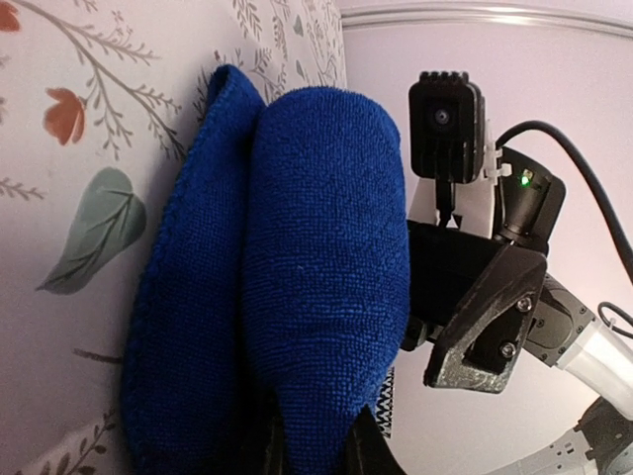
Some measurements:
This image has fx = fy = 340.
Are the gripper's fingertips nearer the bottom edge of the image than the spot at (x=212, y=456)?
No.
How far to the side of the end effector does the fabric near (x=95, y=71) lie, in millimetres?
Lining my fingers up with the fabric near (x=95, y=71) takes a sideways move of 48 millimetres to the left.
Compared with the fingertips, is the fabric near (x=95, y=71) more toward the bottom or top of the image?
The fabric near (x=95, y=71) is closer to the top edge than the fingertips.
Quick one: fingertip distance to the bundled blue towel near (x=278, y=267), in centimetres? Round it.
The bundled blue towel near (x=278, y=267) lies roughly 5 centimetres from the fingertips.
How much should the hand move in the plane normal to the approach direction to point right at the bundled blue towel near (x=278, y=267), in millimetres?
The alignment correction needed for the bundled blue towel near (x=278, y=267) in the gripper's own frame is 9 millimetres to the left and 43 millimetres up.
